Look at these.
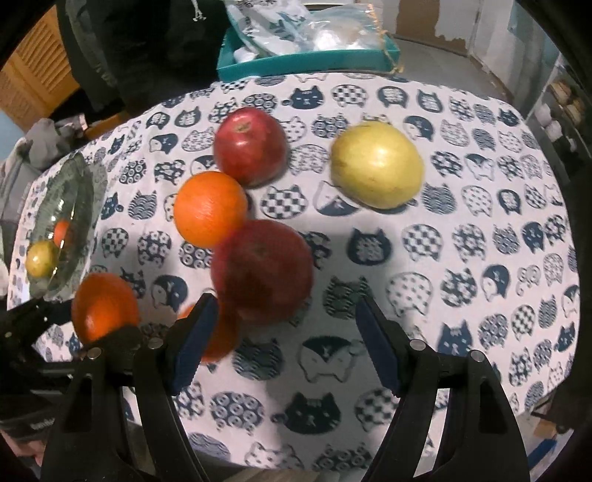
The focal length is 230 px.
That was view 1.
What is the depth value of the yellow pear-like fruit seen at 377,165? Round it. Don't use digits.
Fifteen centimetres
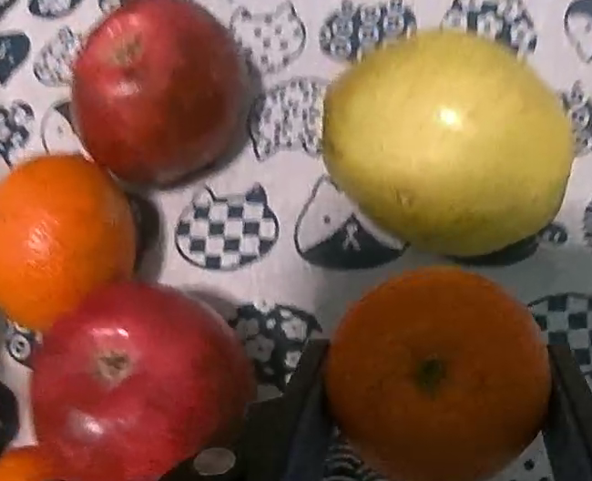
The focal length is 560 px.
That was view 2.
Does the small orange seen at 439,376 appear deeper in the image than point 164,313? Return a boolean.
False
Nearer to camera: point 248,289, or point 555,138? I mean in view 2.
Point 555,138
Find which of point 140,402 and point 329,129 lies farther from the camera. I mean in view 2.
Point 329,129
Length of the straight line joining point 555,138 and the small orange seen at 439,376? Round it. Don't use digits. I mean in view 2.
Nine centimetres
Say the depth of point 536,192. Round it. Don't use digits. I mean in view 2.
Fifteen centimetres
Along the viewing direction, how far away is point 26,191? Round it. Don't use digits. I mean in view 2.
Seventeen centimetres
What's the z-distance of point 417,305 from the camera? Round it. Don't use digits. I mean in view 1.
Sixteen centimetres
